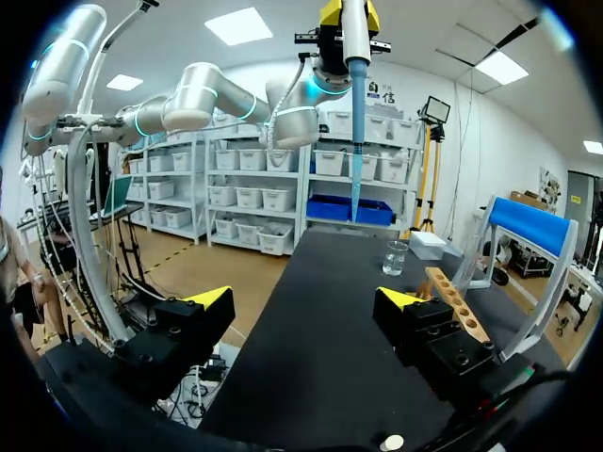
Query: Depth reading at the point at (466, 224)? Tell me briefly.
Result: Looks like 2.18m.
Query: Estimate the camera's range to the point at (431, 86). Tell me briefly.
Result: It's about 1.84m away.
Query: how far between the point at (408, 178) and the point at (466, 224)
Tell me briefly.
Result: About 1.26m, straight-line.
Query: How far from the camera would you say the point at (374, 109) is? Tell me briefly.
Result: I'd estimate 2.10m.
